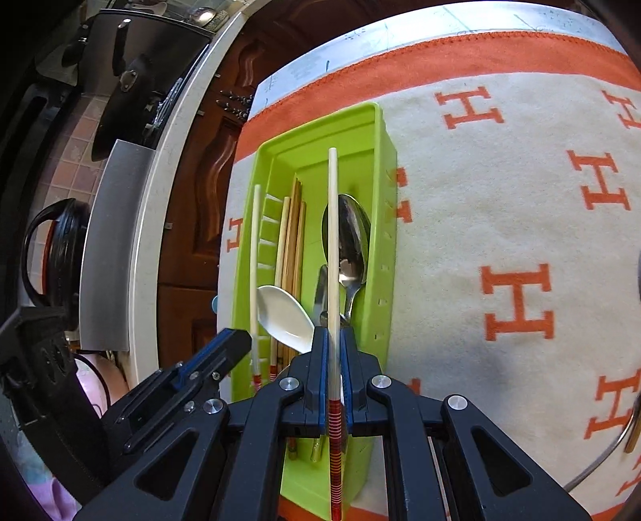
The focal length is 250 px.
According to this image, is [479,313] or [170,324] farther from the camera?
[170,324]

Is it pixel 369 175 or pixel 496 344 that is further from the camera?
pixel 369 175

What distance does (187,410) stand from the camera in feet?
0.290

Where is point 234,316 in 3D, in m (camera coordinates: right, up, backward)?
(-0.077, -0.032, -0.183)

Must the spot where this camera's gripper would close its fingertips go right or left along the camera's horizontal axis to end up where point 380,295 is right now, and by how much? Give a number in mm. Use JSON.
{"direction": "right", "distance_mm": 27}

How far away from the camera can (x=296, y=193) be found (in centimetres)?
21.3

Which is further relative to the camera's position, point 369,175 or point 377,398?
point 369,175

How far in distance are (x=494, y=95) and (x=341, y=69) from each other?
17.6 centimetres

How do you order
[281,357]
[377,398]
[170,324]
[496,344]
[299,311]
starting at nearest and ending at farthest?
[377,398]
[496,344]
[299,311]
[281,357]
[170,324]

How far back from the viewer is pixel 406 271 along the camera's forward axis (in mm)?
158

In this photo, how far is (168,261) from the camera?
322 mm

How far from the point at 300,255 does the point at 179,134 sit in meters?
0.337

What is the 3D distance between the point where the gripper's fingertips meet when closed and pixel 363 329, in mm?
20

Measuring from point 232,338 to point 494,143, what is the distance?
22.2 cm

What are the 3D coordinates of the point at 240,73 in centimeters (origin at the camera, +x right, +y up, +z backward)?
(-22.6, 50.5, -42.5)

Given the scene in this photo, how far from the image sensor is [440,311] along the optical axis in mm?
142

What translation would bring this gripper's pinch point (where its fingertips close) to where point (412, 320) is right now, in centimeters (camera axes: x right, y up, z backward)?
(5.1, 0.7, -2.2)

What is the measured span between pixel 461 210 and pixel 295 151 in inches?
5.66

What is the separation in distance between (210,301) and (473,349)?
1.287ft

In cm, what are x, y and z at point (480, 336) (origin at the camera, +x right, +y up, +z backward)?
(8.9, -3.7, -12.5)

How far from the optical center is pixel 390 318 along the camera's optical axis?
158 millimetres

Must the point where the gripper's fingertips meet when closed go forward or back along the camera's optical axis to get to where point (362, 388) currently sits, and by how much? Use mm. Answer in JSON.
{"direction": "back", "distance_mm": 52}

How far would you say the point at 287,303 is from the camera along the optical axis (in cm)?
17.8

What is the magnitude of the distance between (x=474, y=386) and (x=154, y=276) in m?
0.384

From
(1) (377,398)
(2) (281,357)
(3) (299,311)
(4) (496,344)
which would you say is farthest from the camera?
(2) (281,357)

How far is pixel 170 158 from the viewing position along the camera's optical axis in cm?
29.9

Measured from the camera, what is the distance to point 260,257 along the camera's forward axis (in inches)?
7.93
